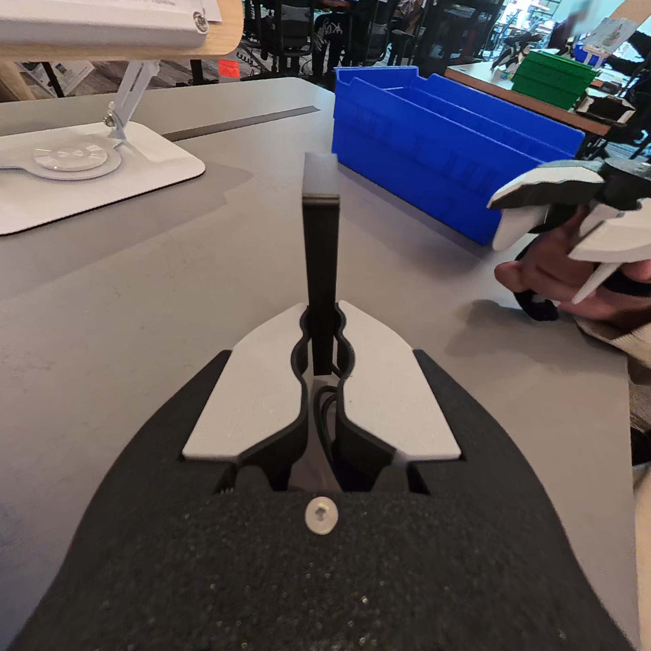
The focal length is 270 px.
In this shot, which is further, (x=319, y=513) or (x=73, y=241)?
(x=73, y=241)

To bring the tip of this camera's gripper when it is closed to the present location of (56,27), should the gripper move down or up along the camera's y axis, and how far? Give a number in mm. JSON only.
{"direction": "up", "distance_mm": 172}

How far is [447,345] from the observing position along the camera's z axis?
23.7cm

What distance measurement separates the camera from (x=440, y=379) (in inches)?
3.27

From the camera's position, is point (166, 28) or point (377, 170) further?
point (377, 170)

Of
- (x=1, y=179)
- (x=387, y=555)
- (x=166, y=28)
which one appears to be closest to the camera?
(x=387, y=555)

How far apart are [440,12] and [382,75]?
245.2 cm

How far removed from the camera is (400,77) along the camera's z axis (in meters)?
0.424

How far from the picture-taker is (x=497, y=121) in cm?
39.6

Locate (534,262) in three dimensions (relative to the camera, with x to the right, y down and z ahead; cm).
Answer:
(17.9, -5.4, 23.4)

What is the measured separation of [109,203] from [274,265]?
6.84 inches

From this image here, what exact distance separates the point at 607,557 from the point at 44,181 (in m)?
0.533

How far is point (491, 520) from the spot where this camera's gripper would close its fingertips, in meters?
0.108

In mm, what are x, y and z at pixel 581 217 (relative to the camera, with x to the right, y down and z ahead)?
(195, -82, 208)

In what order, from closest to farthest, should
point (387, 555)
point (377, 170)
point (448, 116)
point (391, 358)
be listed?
1. point (387, 555)
2. point (391, 358)
3. point (377, 170)
4. point (448, 116)

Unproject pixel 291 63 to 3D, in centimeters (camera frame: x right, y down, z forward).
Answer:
(-35.8, -274.7, 286.8)

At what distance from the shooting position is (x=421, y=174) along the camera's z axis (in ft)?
1.125

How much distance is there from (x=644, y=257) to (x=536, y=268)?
0.096m

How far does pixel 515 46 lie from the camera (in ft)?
4.996

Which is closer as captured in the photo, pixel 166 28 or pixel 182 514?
pixel 182 514

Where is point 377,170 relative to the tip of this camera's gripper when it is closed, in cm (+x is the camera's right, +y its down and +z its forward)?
(7.3, -20.5, 23.6)

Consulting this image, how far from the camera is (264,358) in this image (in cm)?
9.1

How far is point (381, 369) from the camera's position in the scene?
87 mm

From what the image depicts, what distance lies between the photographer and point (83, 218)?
252mm

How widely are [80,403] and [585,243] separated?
0.289m

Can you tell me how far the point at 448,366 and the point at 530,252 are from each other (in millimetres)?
123

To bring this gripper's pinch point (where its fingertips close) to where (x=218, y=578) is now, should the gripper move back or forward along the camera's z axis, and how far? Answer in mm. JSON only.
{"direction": "back", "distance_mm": 101}
